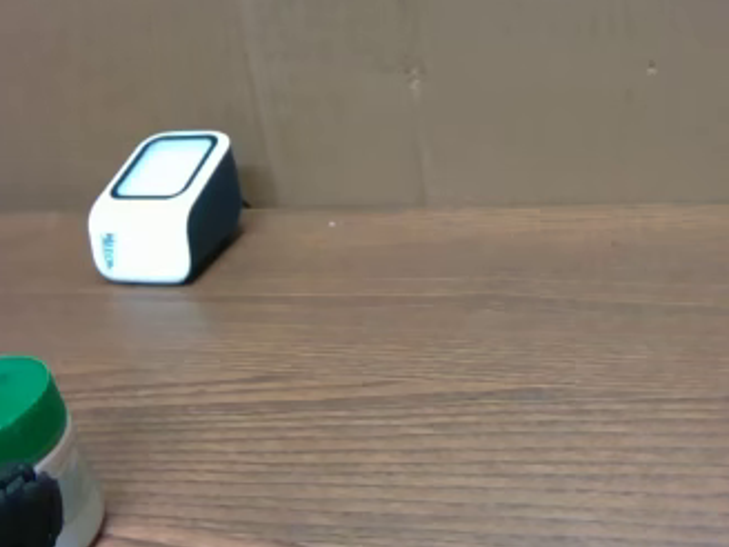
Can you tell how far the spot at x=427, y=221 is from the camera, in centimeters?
62.6
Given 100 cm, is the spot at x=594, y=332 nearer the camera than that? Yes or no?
yes
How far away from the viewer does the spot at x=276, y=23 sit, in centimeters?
61.7
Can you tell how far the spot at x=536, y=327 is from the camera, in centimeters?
45.5
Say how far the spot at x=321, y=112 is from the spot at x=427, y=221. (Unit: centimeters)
13.7
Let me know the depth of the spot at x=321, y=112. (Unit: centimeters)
64.4
